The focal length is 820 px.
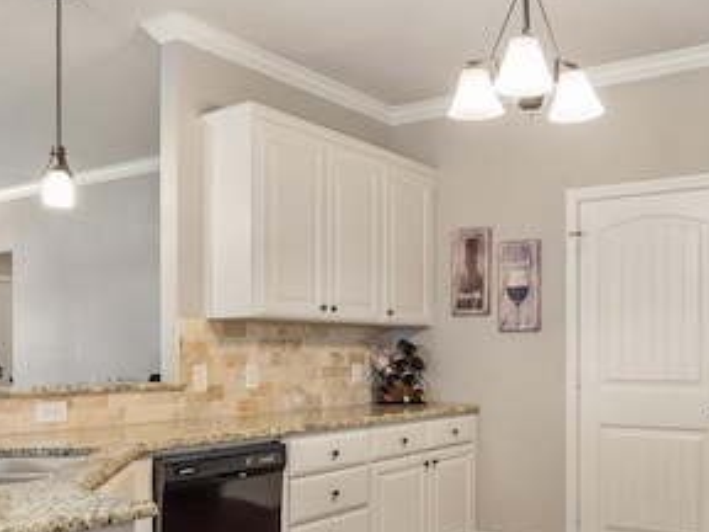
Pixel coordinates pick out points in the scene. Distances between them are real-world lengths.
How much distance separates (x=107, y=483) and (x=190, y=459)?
0.51 metres

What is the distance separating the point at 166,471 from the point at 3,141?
3.98 meters

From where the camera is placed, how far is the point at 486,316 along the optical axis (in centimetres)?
438

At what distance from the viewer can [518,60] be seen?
2.26 m

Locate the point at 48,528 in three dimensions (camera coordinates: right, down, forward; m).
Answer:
(-0.49, 0.43, 1.35)

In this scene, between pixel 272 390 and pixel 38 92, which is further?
pixel 38 92

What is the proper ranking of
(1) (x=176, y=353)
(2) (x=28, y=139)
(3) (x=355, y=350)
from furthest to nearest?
(2) (x=28, y=139)
(3) (x=355, y=350)
(1) (x=176, y=353)

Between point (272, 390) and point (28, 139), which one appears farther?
point (28, 139)

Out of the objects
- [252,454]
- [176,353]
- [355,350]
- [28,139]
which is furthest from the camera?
[28,139]

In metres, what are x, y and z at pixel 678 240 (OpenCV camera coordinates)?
(1.54, -0.12, 3.74)

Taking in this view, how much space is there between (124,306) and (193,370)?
292 cm

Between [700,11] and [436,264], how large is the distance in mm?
1904

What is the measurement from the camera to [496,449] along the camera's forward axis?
424 cm

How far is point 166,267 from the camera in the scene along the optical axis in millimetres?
3647

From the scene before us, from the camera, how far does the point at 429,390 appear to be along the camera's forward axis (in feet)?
15.0

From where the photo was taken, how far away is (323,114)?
4.47 m

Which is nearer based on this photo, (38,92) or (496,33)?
(496,33)

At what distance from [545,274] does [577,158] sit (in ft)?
1.99

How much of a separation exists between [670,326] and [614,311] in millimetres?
296

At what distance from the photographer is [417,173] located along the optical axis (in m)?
4.53

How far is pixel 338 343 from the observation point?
14.6ft

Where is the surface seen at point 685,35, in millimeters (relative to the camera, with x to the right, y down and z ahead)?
(1486, -1023, 3612)

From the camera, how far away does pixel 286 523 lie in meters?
3.12
